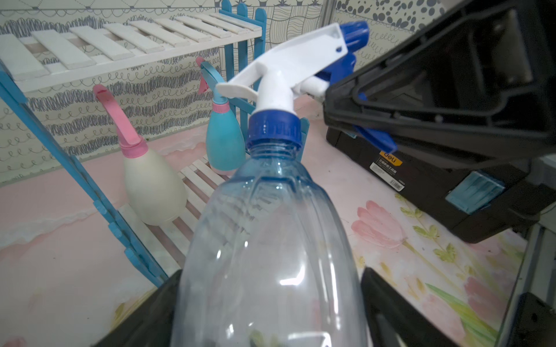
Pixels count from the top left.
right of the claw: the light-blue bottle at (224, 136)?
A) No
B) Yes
A
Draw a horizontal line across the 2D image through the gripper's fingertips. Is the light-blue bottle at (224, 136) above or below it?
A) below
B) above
B
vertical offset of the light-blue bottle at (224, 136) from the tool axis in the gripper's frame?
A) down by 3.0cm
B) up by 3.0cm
A
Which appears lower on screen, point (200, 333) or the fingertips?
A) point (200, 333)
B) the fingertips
A
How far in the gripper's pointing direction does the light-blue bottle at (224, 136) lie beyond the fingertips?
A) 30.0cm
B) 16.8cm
A
